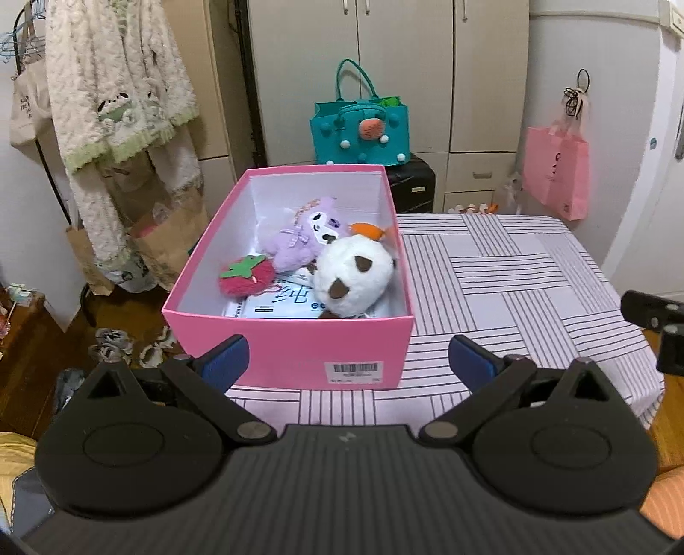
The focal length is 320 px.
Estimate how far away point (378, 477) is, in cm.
4.6
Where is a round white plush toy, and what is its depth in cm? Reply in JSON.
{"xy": [355, 268], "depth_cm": 29.9}
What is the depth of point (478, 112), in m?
1.066
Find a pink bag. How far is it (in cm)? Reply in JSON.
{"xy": [556, 151], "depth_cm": 85.2}
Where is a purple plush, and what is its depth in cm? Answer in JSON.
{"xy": [298, 245], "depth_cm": 36.3}
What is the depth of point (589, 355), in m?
0.290
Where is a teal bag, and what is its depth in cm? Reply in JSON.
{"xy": [350, 132], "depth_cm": 89.1}
